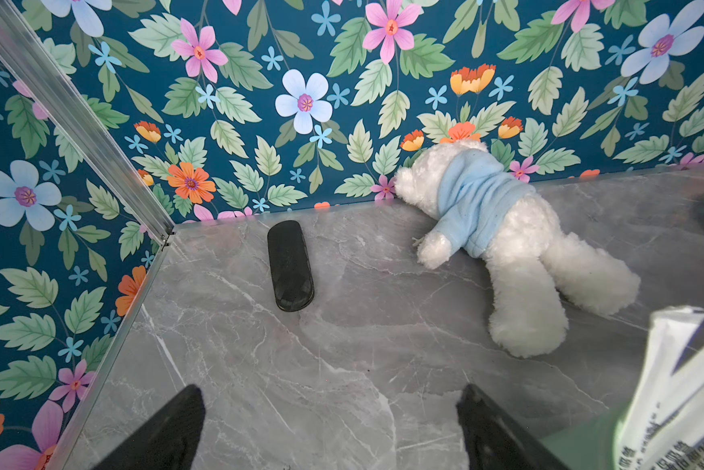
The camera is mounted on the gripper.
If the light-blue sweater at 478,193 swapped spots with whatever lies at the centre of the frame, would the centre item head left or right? Right.
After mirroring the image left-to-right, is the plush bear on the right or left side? Left.
